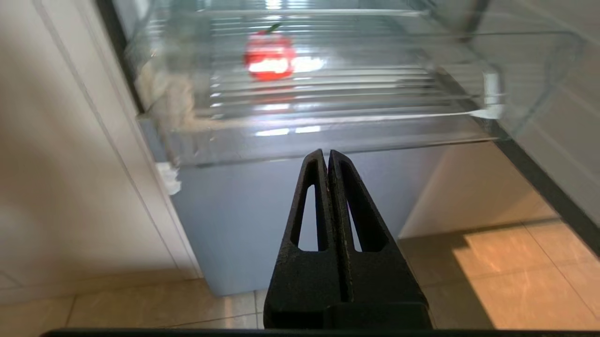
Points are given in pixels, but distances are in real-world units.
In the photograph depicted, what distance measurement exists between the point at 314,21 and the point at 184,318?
3.229ft

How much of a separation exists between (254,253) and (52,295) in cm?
73.5

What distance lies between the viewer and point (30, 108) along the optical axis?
520mm

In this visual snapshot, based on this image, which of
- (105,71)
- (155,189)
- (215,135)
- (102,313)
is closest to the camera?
(215,135)

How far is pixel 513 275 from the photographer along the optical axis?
45.08 inches

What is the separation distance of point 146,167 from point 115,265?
473mm

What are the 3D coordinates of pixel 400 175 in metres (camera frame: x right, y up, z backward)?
(0.233, -0.015, -0.711)

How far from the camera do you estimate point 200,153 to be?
0.356 meters

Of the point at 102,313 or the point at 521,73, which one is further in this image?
the point at 102,313

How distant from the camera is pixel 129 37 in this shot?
17.67 inches

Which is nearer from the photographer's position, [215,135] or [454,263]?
[215,135]

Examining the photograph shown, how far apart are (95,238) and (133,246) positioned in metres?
0.099

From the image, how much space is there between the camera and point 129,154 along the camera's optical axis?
62.9 centimetres

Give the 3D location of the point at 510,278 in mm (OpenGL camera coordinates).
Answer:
(797, -418, -1136)

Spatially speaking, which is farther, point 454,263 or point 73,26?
point 454,263

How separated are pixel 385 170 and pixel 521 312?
0.858 meters

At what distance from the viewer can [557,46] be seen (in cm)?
34.1

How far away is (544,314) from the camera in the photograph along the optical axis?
3.464 feet

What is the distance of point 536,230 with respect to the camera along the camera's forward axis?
127.9cm

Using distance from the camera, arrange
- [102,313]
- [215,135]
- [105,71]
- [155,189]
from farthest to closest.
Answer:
[102,313], [155,189], [105,71], [215,135]

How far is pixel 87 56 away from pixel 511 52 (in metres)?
0.625

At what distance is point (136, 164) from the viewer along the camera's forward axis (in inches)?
25.65

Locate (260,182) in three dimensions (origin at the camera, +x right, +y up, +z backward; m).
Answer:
(-0.085, -0.028, -0.640)
